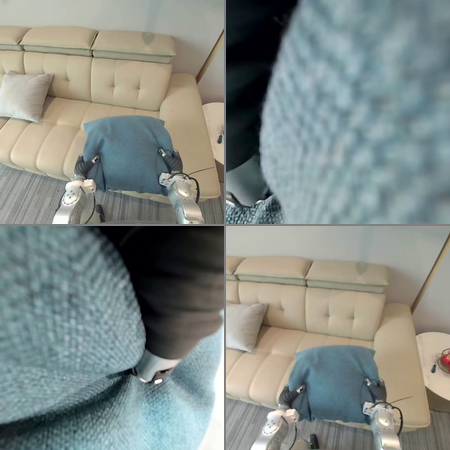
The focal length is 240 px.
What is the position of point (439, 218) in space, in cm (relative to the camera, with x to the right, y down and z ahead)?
(3.1, 3.3, 7.8)

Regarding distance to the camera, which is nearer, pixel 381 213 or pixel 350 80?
pixel 350 80

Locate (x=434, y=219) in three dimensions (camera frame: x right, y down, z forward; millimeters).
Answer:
(30, 34, 78)

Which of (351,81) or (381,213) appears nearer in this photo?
(351,81)

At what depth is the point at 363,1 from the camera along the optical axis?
44mm

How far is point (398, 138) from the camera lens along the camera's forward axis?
6.4cm

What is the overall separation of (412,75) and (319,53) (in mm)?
17

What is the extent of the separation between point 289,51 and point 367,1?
0.69 inches

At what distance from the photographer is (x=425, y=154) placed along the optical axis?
0.267 ft

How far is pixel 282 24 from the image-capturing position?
0.06 meters

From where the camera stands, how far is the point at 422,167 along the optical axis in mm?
81

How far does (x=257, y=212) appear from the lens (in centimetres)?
8.2

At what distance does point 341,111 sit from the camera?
0.04 meters

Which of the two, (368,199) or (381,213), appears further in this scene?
(381,213)

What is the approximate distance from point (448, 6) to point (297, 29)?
2.6cm

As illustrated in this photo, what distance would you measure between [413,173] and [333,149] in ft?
0.16

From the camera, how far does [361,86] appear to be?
0.129 feet

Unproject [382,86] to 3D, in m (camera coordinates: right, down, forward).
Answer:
(0.007, -0.004, 0.038)

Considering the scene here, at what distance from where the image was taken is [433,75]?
0.133 ft
